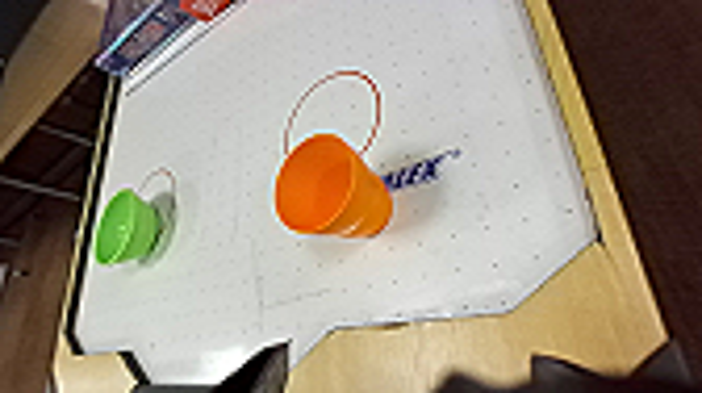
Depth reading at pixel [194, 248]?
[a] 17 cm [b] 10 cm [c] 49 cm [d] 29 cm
c
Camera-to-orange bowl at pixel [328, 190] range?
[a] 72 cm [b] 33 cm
b
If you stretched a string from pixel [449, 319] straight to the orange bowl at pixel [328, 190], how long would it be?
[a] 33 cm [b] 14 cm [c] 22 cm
b
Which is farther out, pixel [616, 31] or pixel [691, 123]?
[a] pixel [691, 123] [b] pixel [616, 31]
b
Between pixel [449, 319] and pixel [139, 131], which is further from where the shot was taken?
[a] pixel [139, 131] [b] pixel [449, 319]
a
